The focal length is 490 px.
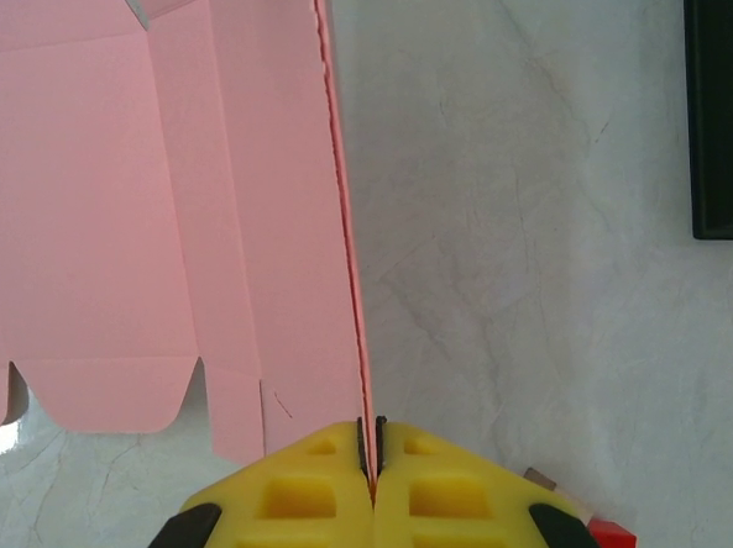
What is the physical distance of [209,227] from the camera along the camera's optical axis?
21.0cm

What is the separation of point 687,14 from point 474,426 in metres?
0.32

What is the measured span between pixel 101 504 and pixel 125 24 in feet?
0.78

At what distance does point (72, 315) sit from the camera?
0.766 feet

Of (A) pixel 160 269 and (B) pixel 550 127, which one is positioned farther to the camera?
(B) pixel 550 127

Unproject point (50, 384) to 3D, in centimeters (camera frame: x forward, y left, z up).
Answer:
(24.1, 15.8, -5.5)

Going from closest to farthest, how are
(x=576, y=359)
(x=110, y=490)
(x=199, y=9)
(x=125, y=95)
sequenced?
(x=199, y=9)
(x=125, y=95)
(x=110, y=490)
(x=576, y=359)

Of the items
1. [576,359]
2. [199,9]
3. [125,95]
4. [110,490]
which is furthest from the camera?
[576,359]

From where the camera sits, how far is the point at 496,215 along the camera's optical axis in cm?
30.4

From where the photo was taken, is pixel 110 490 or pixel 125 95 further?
pixel 110 490

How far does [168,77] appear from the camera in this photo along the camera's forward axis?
20.9cm

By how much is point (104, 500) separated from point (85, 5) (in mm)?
241

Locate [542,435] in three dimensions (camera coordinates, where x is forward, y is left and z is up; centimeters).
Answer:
(30.4, -11.0, -10.1)

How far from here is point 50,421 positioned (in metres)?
0.25

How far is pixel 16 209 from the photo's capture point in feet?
0.75

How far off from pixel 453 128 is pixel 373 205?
0.07 m

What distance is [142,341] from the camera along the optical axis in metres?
0.23

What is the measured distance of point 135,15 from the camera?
21.0cm

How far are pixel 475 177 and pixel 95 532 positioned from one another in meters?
0.29

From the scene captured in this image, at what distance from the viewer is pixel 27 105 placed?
0.22 m

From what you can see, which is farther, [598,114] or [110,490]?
[598,114]

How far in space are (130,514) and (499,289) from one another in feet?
0.80

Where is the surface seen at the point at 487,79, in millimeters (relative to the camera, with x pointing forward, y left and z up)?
(307, -77, 124)
